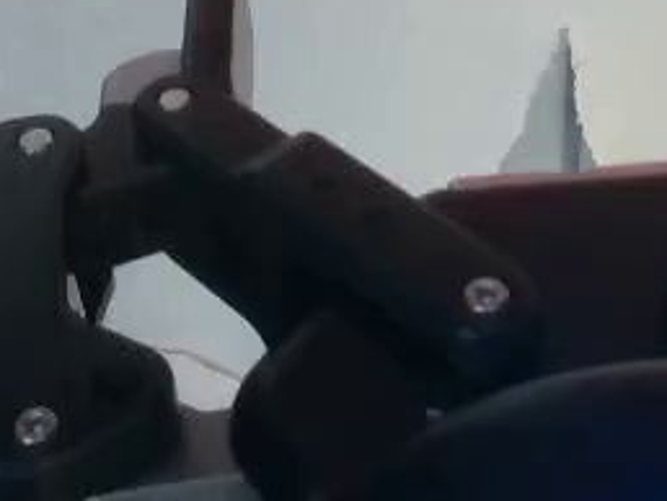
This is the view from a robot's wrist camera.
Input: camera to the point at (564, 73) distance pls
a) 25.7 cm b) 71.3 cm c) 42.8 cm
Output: b) 71.3 cm
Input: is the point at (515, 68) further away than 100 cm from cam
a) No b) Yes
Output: a) No
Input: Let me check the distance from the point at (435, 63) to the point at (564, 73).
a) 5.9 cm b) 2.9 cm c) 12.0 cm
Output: a) 5.9 cm
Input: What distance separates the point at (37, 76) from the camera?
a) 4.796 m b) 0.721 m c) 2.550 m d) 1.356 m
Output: b) 0.721 m
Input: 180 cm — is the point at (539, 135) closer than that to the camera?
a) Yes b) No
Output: a) Yes
